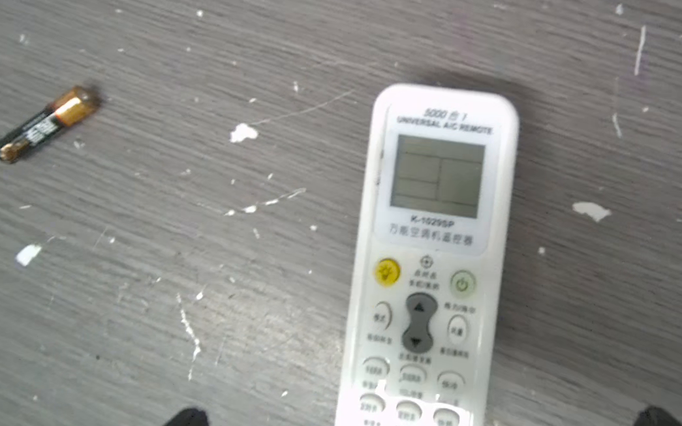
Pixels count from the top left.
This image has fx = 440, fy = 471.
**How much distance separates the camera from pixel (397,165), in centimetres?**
Close to 14.4 cm.

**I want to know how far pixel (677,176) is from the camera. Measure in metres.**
It's 0.136 m away.

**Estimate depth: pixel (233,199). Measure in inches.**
The camera is 7.3 in from pixel (233,199).

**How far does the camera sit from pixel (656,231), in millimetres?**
139 mm, roughly.

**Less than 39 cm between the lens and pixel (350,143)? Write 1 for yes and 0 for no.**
1

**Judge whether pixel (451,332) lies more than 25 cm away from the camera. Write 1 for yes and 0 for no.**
0

